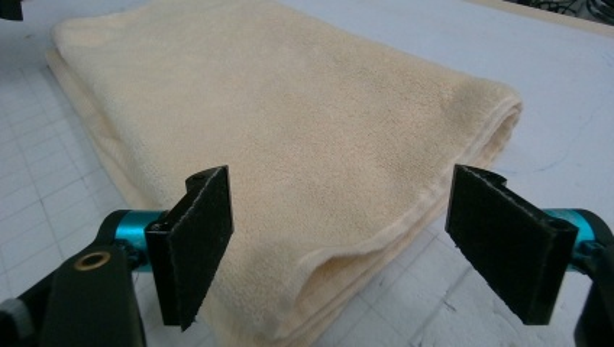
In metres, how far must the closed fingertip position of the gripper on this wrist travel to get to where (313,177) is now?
0.046

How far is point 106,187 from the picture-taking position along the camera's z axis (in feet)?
0.608

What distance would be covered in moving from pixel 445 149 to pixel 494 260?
8.1cm

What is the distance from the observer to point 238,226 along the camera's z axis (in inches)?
5.35

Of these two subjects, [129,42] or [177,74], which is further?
[129,42]

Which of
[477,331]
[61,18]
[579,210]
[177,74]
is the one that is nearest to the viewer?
[579,210]

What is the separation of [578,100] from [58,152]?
0.348m

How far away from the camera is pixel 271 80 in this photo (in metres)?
0.212

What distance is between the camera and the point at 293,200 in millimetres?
150

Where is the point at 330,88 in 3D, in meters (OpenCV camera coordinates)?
(0.015, -0.053, 0.197)

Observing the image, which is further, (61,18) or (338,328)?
(61,18)

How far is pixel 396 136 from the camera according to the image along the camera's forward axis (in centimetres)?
16.6

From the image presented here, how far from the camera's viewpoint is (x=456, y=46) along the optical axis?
0.868 feet

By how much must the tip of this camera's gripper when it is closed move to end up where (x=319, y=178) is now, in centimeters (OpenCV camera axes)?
(-0.2, -0.4, 4.4)

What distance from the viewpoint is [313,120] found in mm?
184

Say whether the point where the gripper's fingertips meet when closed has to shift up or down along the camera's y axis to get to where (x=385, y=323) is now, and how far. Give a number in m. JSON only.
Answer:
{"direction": "down", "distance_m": 0.053}

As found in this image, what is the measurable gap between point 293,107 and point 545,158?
0.147m

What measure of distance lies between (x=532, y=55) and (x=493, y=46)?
2.9 centimetres

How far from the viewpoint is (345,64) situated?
0.205 meters

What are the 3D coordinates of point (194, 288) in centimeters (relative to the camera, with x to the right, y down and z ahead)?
(-2.6, 2.7, 7.3)

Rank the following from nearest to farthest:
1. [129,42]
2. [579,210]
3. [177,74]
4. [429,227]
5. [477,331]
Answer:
1. [579,210]
2. [477,331]
3. [429,227]
4. [177,74]
5. [129,42]

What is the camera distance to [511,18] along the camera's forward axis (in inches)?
11.61

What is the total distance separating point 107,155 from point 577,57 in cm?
34.9

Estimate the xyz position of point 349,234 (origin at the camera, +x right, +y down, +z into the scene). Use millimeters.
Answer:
(18, 26, 134)

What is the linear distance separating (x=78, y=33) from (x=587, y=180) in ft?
1.270

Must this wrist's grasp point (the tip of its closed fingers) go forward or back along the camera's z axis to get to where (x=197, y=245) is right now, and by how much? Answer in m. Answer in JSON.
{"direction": "back", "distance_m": 0.036}

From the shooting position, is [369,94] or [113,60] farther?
[113,60]
